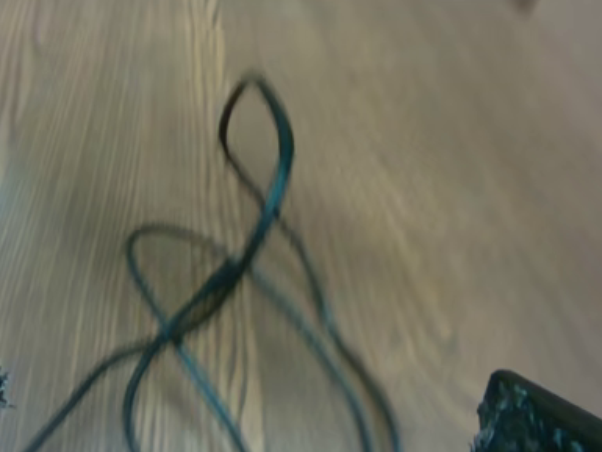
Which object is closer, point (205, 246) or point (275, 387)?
point (275, 387)

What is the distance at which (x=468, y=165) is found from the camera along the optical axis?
436 mm

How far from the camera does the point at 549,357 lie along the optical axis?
332 mm

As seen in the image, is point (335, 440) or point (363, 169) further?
point (363, 169)

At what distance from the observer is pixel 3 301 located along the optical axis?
0.882ft

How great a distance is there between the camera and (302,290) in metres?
0.321

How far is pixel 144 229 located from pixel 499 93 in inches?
14.87

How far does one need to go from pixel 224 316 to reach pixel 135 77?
0.785 ft

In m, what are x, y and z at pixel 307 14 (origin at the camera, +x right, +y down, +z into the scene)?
(0.006, -0.228, 0.544)

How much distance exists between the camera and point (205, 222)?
33.7 cm

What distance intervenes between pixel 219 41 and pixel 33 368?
34.6cm

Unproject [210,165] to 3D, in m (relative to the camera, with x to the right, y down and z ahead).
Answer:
(-0.068, -0.045, 0.371)

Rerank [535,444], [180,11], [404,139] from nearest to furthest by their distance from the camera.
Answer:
[535,444] < [404,139] < [180,11]

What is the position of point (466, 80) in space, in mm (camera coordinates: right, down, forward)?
(162, -145, 521)

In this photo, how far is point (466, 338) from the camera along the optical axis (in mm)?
326

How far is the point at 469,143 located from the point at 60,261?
345mm

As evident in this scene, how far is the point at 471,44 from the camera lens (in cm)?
57.3

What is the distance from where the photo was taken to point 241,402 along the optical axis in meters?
0.267

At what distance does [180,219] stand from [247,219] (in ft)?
0.150

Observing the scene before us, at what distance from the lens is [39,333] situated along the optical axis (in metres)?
0.263

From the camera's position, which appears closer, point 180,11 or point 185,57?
point 185,57

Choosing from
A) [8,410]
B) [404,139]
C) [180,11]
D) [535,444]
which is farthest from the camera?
[180,11]

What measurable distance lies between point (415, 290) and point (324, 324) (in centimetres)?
7.0
